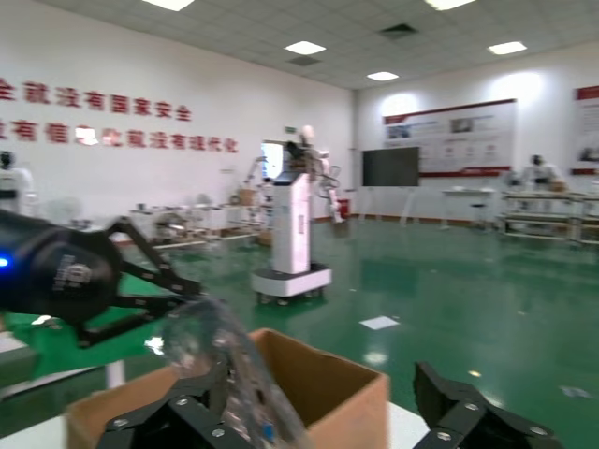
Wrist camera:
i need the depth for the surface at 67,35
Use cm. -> 519.3
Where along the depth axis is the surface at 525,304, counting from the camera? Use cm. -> 332.4
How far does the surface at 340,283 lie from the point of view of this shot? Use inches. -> 161.9
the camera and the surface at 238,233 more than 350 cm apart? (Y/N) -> Y
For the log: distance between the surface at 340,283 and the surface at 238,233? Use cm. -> 306.4
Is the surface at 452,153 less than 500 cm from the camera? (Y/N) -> N
